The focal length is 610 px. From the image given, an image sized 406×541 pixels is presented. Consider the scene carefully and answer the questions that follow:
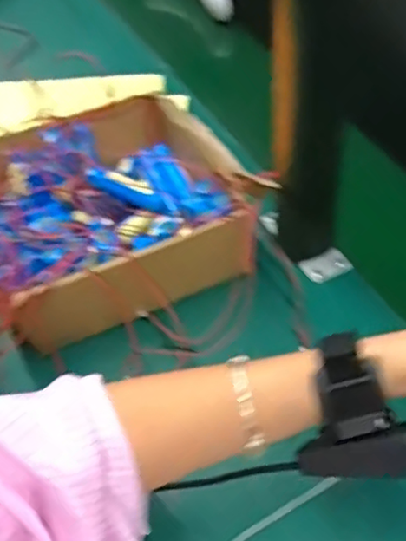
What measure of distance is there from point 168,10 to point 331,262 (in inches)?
23.77

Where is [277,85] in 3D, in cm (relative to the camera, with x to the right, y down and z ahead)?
(5.7, -13.2, 48.2)

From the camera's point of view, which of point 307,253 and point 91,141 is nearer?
point 307,253

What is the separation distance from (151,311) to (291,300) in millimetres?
121

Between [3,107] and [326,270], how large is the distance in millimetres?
463

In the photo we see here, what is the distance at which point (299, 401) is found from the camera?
1.023 ft

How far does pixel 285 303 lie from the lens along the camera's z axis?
0.535 meters

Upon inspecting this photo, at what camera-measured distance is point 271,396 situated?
31.3 cm

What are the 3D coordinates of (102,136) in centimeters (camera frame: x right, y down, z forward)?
(-9.2, -12.3, 64.6)

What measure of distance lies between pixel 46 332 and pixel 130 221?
0.143 m

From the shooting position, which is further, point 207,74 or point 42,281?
point 207,74

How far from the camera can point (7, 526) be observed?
28.6 cm

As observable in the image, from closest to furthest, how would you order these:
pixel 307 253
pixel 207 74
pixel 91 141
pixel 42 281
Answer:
1. pixel 42 281
2. pixel 307 253
3. pixel 91 141
4. pixel 207 74

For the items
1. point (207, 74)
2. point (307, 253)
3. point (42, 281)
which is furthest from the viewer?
point (207, 74)

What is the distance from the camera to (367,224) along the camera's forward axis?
574 mm

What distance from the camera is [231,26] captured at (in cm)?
93.8

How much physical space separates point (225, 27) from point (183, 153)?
0.433 metres

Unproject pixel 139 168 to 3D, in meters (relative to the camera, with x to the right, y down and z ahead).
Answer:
(-0.058, -0.094, 0.641)

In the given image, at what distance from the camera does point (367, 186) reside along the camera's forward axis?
1.867ft

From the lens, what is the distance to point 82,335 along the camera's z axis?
52.2cm

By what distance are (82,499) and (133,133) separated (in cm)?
44.2

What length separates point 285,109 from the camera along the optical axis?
1.612ft
